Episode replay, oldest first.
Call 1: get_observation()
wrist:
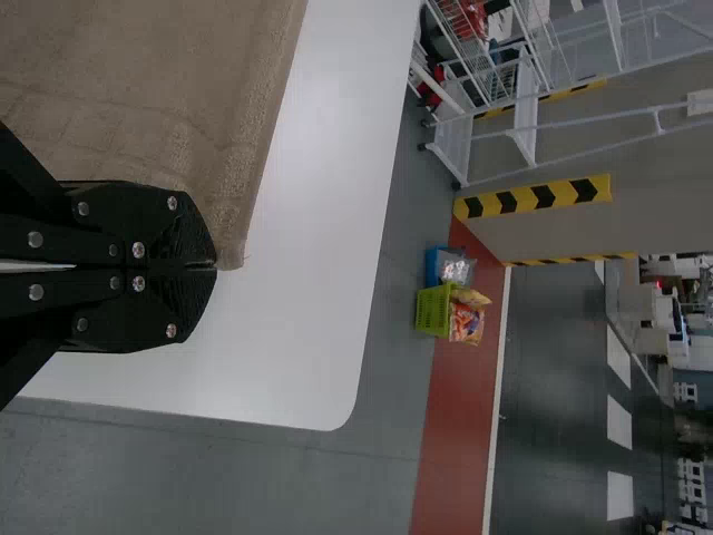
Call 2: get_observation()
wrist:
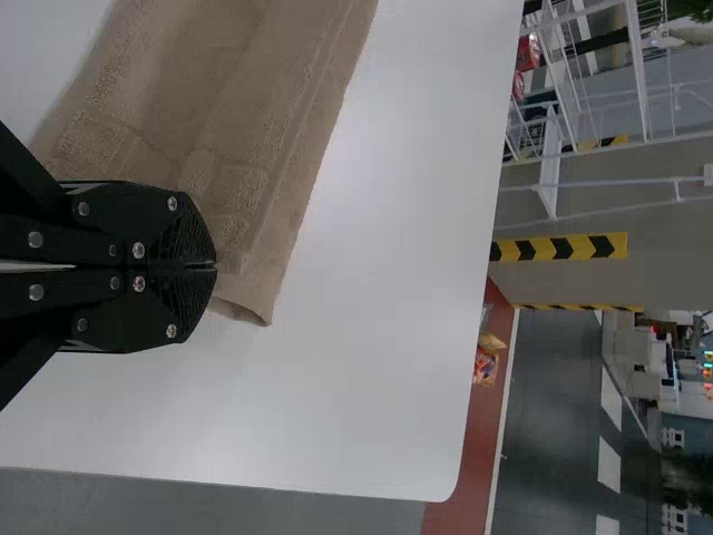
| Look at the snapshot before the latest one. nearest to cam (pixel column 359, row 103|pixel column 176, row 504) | Pixel column 359, row 103. |
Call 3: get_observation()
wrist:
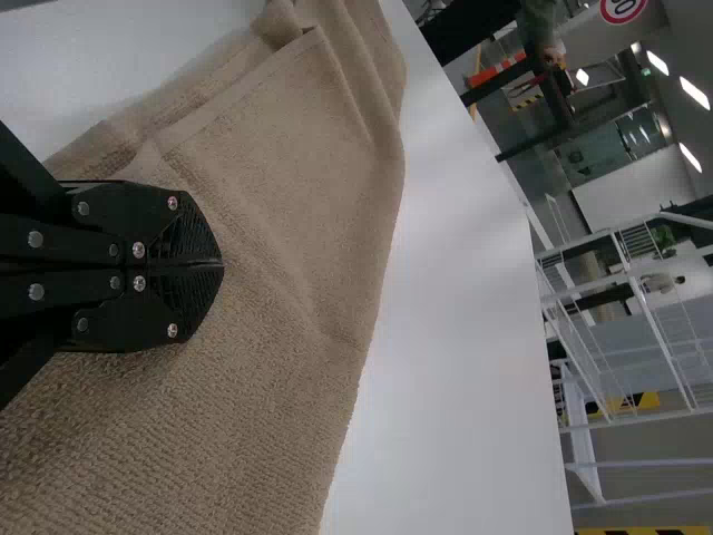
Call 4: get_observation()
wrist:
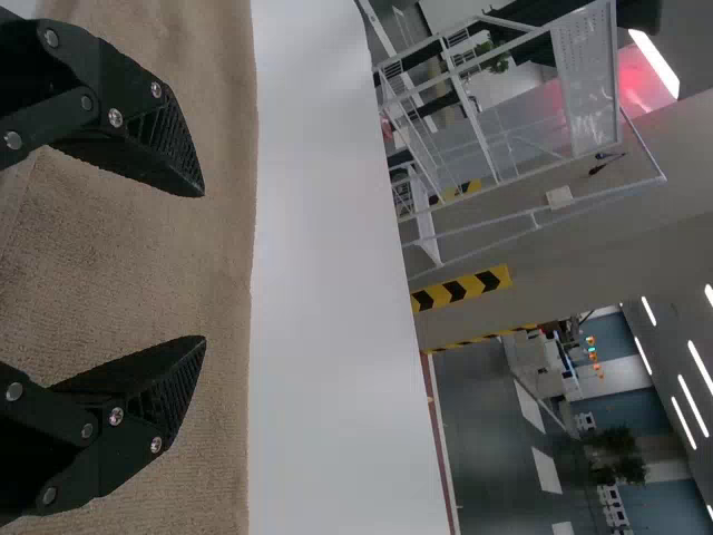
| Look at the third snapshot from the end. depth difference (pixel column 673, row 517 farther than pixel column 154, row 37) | 1094.0 cm. |
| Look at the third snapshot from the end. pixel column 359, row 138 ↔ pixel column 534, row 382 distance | 355.2 cm. |
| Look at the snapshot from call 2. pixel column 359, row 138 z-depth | 41.9 cm. |
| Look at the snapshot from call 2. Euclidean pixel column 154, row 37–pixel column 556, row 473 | 459.0 cm. |
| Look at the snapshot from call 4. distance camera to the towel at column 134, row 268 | 24.9 cm. |
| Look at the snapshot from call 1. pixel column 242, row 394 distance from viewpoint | 37.4 cm. |
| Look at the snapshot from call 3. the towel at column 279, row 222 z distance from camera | 23.1 cm. |
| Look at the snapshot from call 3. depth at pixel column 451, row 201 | 54.8 cm. |
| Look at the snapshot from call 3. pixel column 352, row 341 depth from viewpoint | 23.6 cm. |
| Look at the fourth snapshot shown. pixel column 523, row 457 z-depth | 527.1 cm. |
